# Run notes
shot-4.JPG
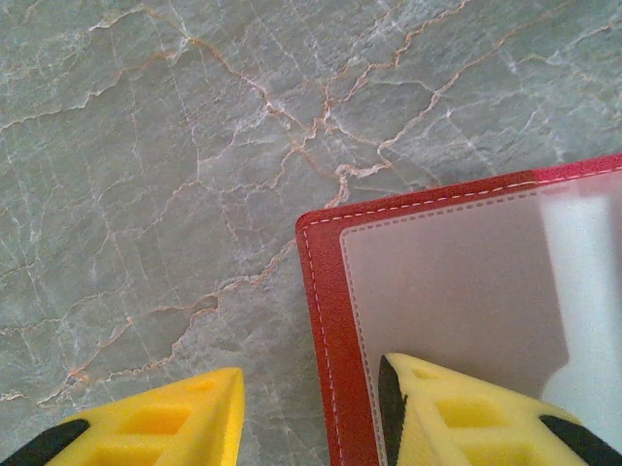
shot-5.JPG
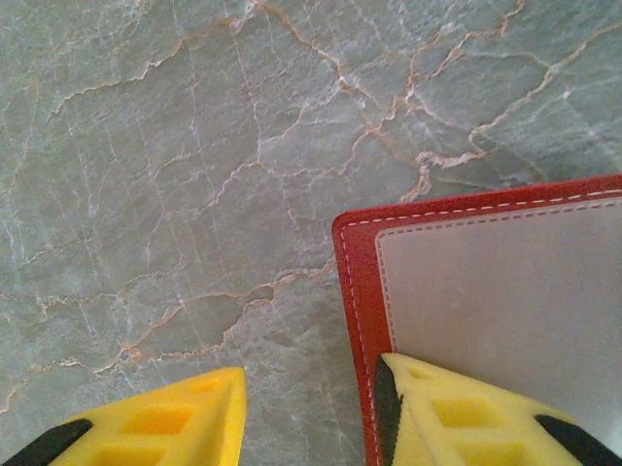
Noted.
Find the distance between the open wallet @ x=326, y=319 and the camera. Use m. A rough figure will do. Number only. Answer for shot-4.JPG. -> 0.10
